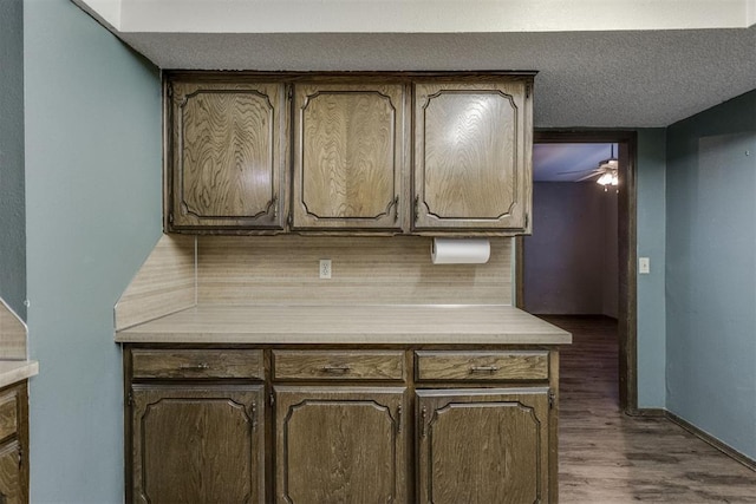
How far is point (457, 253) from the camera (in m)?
2.102
